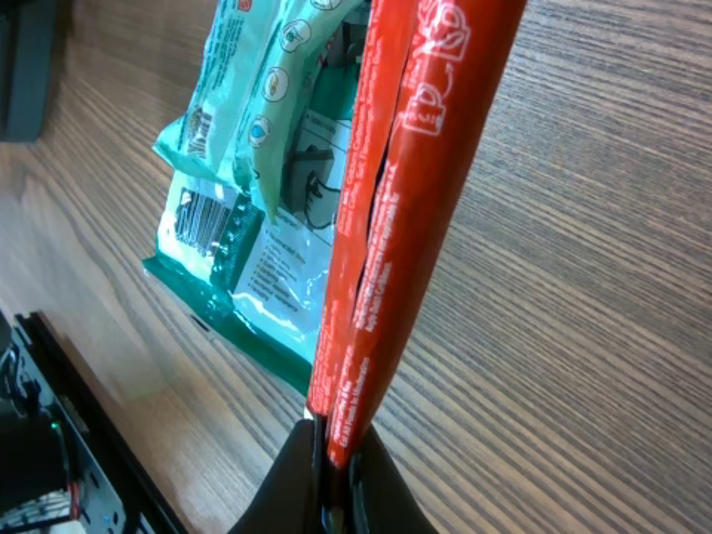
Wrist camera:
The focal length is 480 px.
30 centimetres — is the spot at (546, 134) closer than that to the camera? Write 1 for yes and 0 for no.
1

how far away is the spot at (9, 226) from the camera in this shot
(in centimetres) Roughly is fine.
48

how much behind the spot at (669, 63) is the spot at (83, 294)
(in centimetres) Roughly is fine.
25

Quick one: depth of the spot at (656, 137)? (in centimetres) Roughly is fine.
15

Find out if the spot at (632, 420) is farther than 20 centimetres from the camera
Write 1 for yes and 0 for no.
0

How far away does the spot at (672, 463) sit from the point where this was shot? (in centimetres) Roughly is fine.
15

